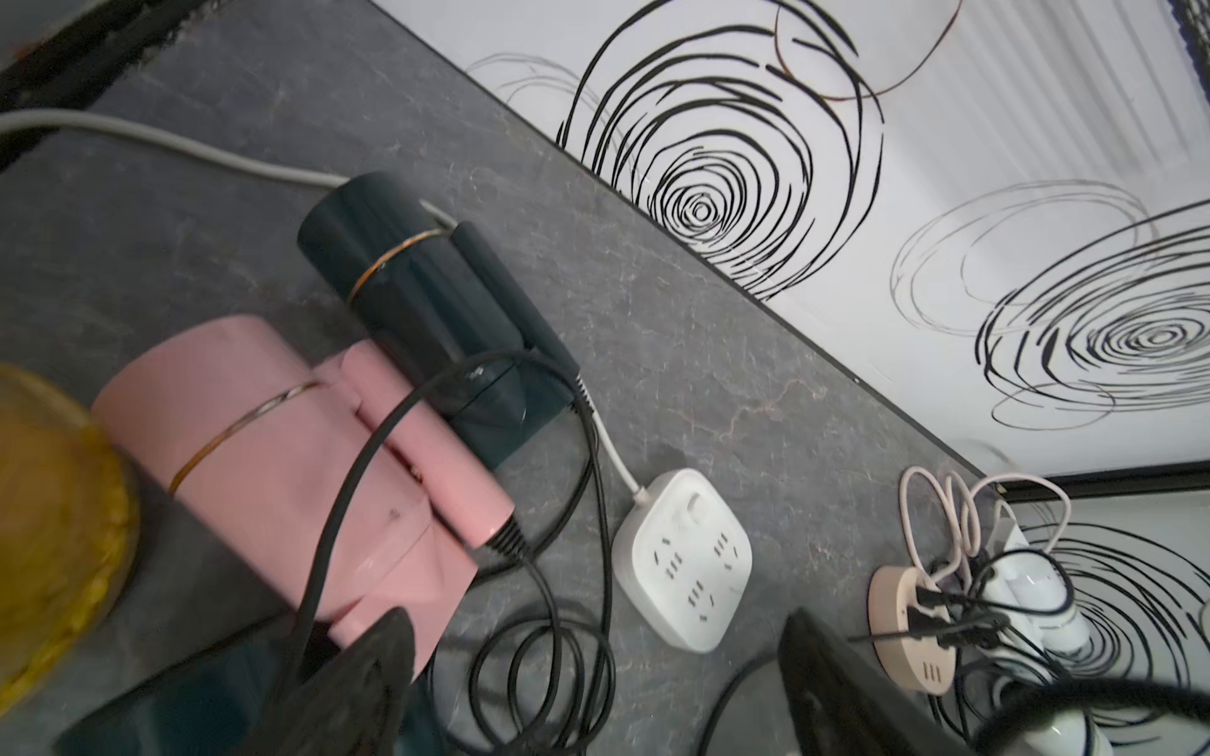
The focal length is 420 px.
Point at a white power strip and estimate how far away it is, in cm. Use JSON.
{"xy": [682, 552], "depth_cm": 30.0}
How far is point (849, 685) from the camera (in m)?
0.071
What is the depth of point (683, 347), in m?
0.403
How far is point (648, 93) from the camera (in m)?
0.378
